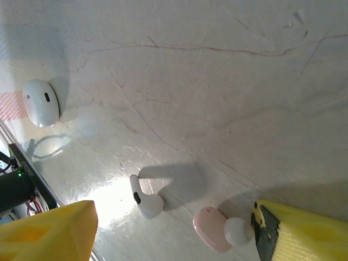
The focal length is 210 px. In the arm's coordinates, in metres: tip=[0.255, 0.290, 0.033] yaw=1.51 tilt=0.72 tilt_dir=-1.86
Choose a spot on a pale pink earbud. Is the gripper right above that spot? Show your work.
Pale pink earbud: pixel (212, 228)
Going straight down, the gripper lands at: (204, 188)
Gap right in the image ~ 0.013 m
Gap up in the image ~ -0.010 m
Image right, in the arm's axes = (cos(yaw), sin(yaw)) = (cos(1.51), sin(1.51)) = (0.061, 0.998)
Image up, in the arm's axes = (-sin(yaw), cos(yaw)) = (-0.998, 0.061)
Move = gap right * image right + gap up * image up = 0.013 * (0.061, 0.998) + (-0.010) * (-0.998, 0.061) = (0.011, 0.012) m
New position = tip + move = (0.255, 0.290) + (0.011, 0.012) = (0.266, 0.302) m
Distance to move = sqrt(0.011**2 + 0.012**2) = 0.016 m
Lined up (within 0.02 m)? 0.016 < 0.02, so yes
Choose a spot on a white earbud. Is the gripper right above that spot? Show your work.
White earbud: pixel (144, 198)
Going straight down, the gripper lands at: (204, 188)
Gap right in the image ~ -0.036 m
Gap up in the image ~ -0.017 m
Image right, in the arm's axes = (cos(yaw), sin(yaw)) = (cos(1.51), sin(1.51)) = (0.061, 0.998)
Image up, in the arm's axes = (-sin(yaw), cos(yaw)) = (-0.998, 0.061)
Move = gap right * image right + gap up * image up = -0.036 * (0.061, 0.998) + (-0.017) * (-0.998, 0.061) = (0.015, -0.037) m
New position = tip + move = (0.255, 0.290) + (0.015, -0.037) = (0.270, 0.253) m
Distance to move = sqrt(0.015**2 + (-0.037)**2) = 0.040 m
Lined up (within 0.02 m)? 0.040 >= 0.02, so no
